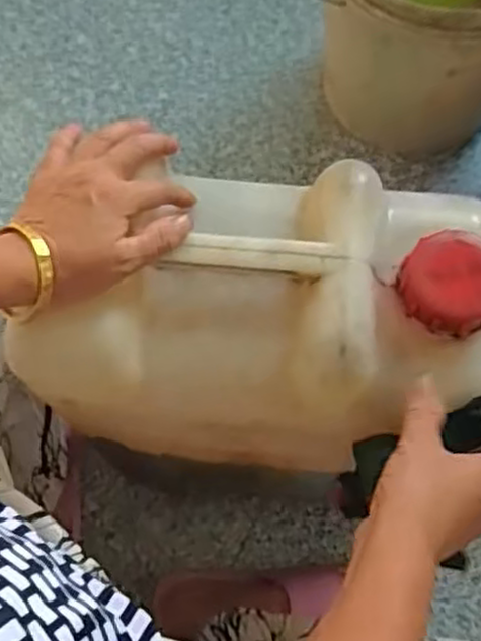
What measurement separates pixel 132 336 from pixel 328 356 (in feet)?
0.397

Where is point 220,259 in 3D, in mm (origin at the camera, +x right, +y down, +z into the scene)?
(-13, -38, 477)

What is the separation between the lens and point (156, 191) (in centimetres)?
48.7

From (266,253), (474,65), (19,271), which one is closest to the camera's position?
(19,271)

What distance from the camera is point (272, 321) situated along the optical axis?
49.2 cm

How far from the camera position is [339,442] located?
522 mm

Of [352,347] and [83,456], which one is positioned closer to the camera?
[352,347]

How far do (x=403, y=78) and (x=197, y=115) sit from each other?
30.2cm

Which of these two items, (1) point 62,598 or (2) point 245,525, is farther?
(2) point 245,525

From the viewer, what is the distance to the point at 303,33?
3.436 ft

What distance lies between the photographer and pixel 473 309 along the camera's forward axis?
46.7 centimetres

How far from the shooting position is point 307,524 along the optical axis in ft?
2.704

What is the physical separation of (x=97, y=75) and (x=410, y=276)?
2.365 ft

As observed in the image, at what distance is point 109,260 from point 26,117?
2.206 ft

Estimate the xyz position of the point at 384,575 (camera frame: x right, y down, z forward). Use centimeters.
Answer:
(6.8, 12.1, 35.7)

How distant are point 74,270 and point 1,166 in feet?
2.129

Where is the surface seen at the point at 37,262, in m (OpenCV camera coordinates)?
(-0.116, -0.033, 0.432)

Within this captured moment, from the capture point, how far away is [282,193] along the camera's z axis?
0.556 metres

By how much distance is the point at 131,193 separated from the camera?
46.7 cm

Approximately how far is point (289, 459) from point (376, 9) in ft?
1.549

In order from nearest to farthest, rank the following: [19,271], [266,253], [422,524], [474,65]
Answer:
[422,524]
[19,271]
[266,253]
[474,65]

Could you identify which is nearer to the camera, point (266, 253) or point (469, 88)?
point (266, 253)

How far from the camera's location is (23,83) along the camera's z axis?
1.059 m
